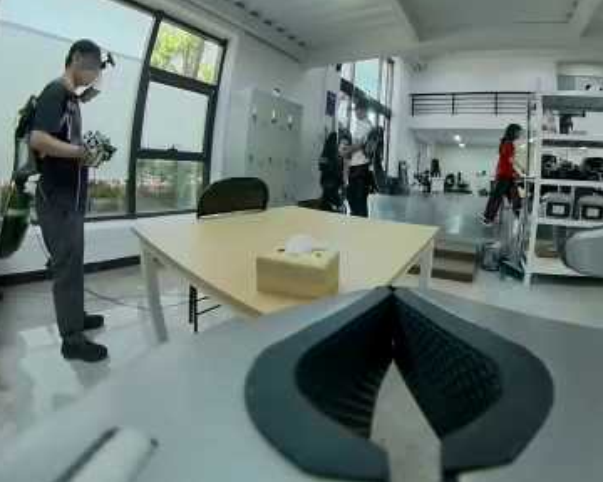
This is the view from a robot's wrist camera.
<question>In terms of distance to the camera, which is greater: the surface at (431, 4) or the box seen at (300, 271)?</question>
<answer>the surface at (431, 4)</answer>
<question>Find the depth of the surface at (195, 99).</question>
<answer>2.72m</answer>
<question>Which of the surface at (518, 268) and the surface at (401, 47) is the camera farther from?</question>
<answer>the surface at (401, 47)</answer>
